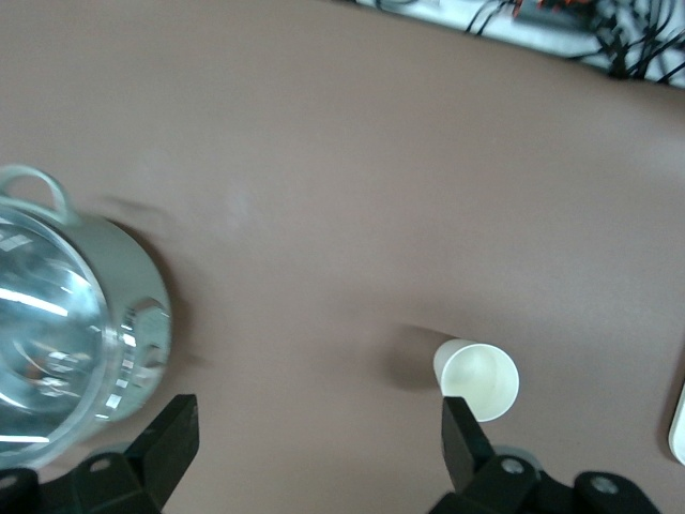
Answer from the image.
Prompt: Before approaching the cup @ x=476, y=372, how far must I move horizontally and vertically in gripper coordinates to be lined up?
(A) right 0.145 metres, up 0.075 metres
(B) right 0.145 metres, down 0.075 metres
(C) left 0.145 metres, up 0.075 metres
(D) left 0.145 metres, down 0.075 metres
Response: (B) right 0.145 metres, down 0.075 metres

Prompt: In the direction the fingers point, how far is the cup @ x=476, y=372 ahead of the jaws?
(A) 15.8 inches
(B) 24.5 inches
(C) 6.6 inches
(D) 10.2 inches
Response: (D) 10.2 inches

